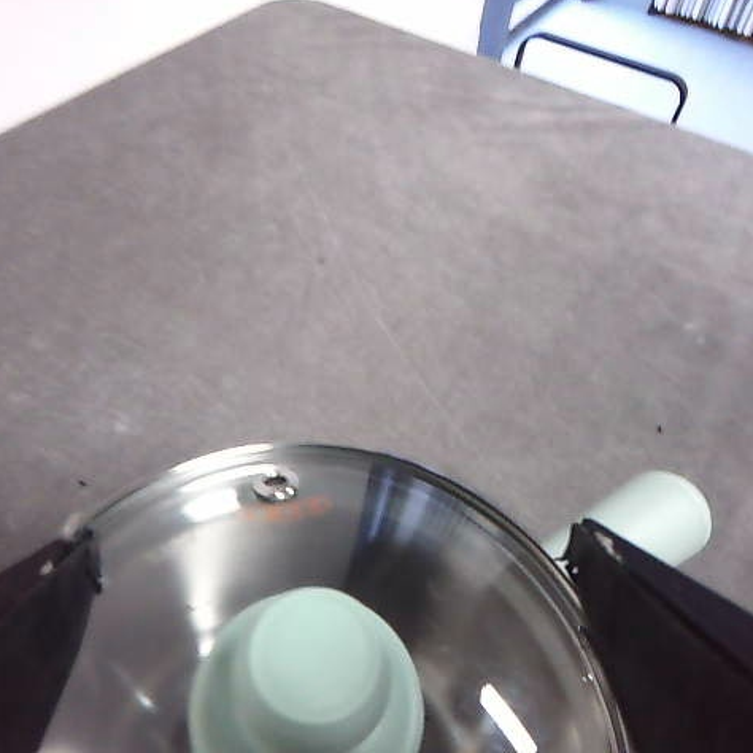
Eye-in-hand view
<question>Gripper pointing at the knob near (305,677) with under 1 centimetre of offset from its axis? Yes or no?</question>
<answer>No</answer>
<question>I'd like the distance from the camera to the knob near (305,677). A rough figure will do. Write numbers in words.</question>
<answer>Thirteen centimetres</answer>
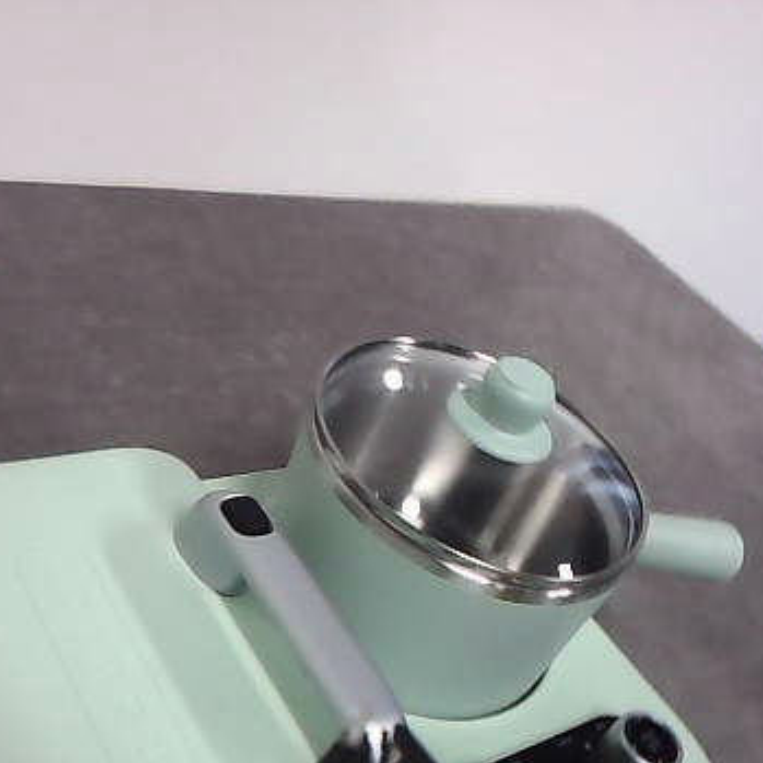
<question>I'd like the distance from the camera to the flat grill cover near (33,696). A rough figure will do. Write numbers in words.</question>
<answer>Thirty-three centimetres</answer>
